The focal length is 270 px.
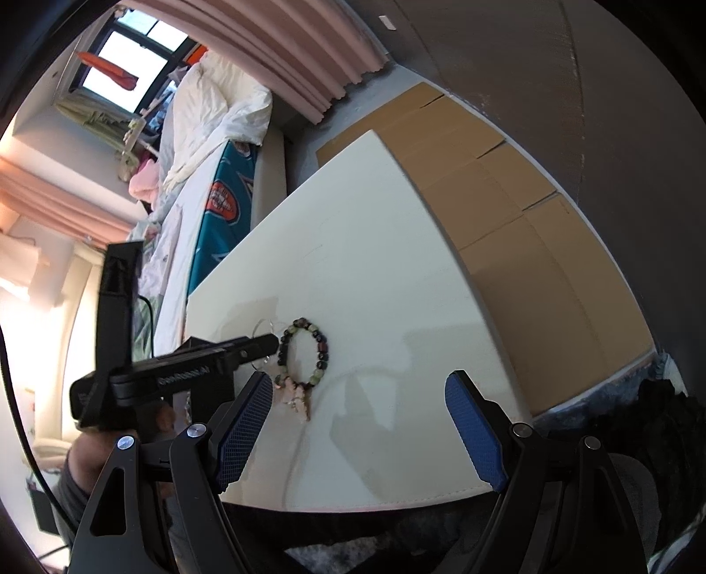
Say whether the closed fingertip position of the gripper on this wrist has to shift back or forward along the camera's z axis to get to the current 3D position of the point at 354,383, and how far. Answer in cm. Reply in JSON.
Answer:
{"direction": "forward", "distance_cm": 6.7}

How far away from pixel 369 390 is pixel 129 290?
0.18 metres

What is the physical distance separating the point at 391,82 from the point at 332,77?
33.1 centimetres

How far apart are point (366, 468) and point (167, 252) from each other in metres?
0.85

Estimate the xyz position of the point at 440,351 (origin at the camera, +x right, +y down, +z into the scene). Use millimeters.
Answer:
(53, 30, 163)

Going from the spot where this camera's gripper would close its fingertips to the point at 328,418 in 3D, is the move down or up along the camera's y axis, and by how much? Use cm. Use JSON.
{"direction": "down", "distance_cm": 5.4}

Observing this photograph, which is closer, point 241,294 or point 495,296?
point 241,294

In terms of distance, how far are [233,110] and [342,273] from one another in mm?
1371

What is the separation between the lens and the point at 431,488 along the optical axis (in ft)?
0.44

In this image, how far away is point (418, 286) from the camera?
0.19 metres

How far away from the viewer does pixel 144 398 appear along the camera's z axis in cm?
11.6

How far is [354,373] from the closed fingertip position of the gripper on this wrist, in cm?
7.1

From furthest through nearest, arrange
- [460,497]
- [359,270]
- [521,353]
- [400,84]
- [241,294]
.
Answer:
[400,84] → [521,353] → [241,294] → [359,270] → [460,497]

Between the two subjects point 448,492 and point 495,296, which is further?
point 495,296

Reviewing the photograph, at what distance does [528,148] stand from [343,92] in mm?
1167

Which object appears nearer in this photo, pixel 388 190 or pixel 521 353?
pixel 388 190

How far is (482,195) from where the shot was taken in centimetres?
65.7

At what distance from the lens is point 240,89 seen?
105.5cm

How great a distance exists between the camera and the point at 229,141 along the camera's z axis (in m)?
0.86

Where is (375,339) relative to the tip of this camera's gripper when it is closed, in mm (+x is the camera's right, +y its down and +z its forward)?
(13, -10, 67)

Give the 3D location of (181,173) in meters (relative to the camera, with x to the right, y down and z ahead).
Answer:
(-0.893, -0.664, 1.055)

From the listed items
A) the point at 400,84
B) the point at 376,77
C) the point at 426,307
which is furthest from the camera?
the point at 376,77

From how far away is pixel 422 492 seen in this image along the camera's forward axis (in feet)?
0.45

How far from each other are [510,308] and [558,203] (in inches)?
12.36

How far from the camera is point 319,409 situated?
0.21 m

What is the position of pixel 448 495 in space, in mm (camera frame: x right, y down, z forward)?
(55, 115, 127)

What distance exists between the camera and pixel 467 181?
69.8 cm
